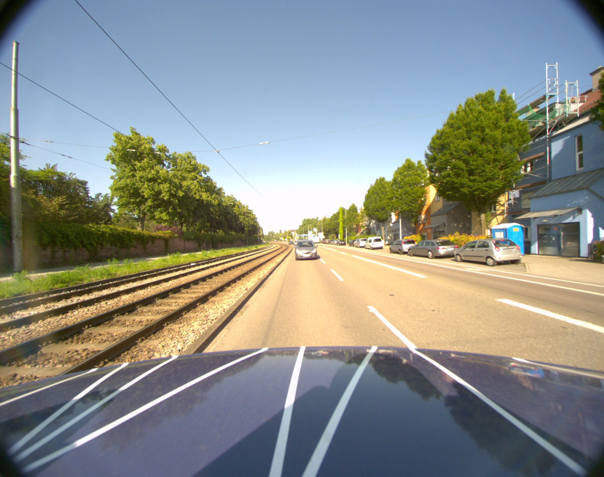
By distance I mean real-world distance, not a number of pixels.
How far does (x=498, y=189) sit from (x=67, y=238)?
3017cm

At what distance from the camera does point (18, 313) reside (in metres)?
5.44

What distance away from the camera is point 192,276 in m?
11.0

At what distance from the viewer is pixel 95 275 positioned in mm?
8961

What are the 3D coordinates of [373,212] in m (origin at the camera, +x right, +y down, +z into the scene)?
(12.96, -5.27, 38.84)

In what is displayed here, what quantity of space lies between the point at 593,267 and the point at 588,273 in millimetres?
1700

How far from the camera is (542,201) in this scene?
13780 mm

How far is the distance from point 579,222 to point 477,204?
6.65 meters

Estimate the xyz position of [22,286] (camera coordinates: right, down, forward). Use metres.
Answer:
(-9.23, 1.51, 6.97)

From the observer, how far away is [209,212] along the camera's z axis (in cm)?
4907

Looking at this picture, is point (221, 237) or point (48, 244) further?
point (221, 237)

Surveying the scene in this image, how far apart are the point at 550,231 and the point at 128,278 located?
2516cm

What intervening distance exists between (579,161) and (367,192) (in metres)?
28.9

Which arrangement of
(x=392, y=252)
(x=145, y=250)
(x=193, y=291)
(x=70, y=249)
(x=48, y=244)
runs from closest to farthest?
(x=193, y=291)
(x=48, y=244)
(x=70, y=249)
(x=145, y=250)
(x=392, y=252)

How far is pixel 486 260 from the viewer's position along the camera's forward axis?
1196 cm

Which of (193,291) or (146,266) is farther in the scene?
(146,266)

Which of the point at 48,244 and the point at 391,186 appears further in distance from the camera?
the point at 391,186

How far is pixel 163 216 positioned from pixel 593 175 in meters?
36.2

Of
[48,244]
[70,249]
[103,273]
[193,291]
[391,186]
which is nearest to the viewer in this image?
[193,291]

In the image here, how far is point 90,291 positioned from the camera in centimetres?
796

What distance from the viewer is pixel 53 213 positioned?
14000 millimetres

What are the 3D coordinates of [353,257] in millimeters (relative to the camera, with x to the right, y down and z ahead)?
(4309, 1401, 18019)

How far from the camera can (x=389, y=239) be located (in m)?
42.8
